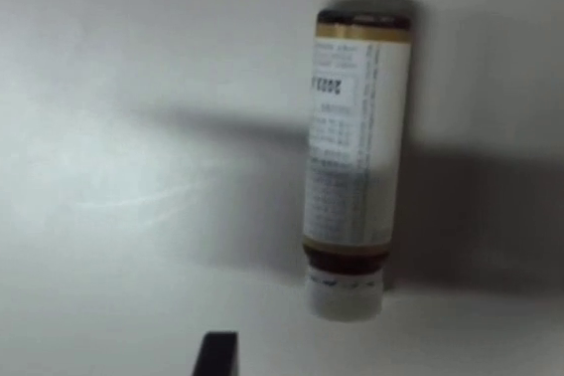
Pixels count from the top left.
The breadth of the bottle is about 2.3 centimeters.
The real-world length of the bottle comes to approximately 7.8 centimeters.
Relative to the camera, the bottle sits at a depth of 16.9 centimeters.
